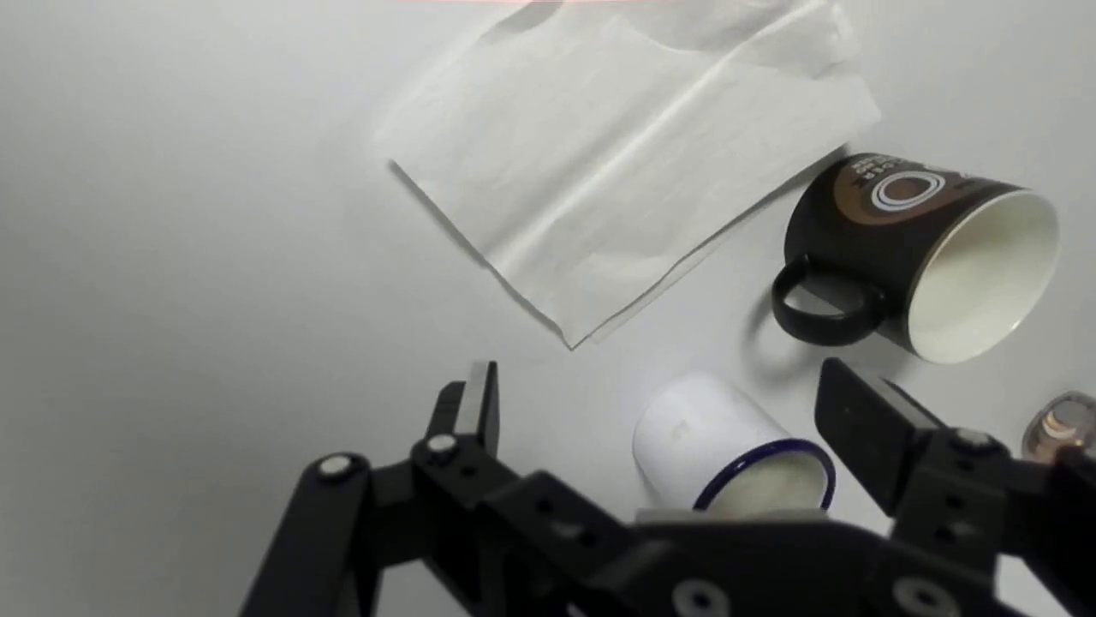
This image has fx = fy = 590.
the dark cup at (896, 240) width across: 0.09 m
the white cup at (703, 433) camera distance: 0.33 m
